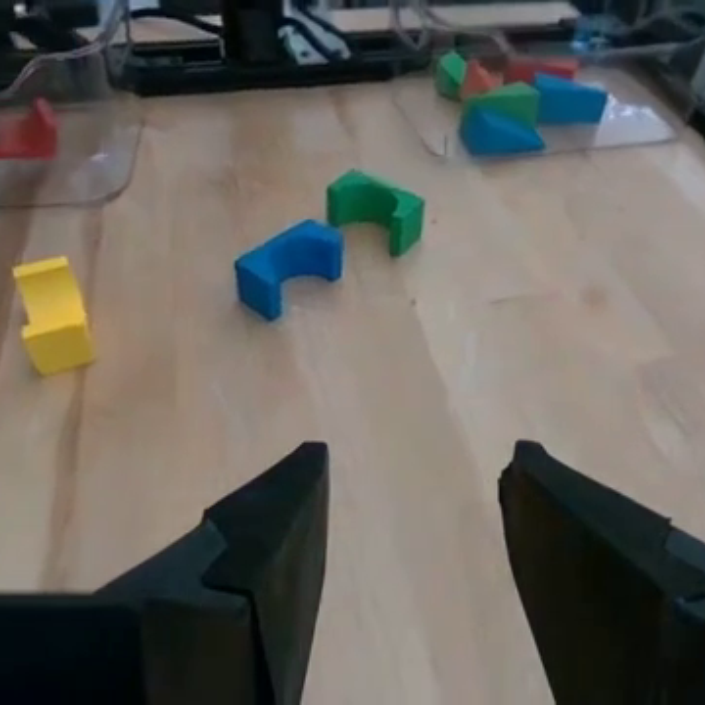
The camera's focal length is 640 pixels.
(1) If one sentence says the blue curved block at (496, 136) is not left of centre and another says the blue curved block at (496, 136) is not right of centre, which sentence is wrong, the second or the first?
Solution: the second
(2) If something were placed exactly halfway between the green block at (365, 198) and the blue curved block at (496, 136), would it appear to the right of the green block at (365, 198)?
Solution: yes
